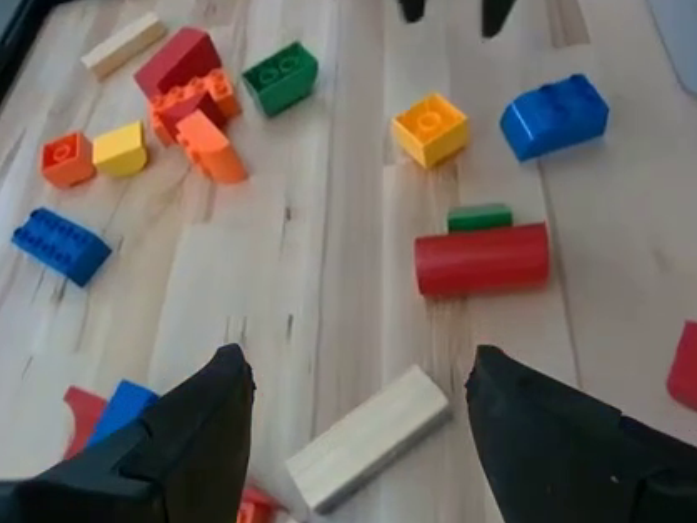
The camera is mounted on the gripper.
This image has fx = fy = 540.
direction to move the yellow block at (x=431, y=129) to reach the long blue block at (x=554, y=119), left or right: right
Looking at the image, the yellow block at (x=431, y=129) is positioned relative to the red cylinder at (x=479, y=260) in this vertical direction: up.
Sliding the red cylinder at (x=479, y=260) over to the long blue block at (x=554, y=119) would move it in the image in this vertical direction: up.
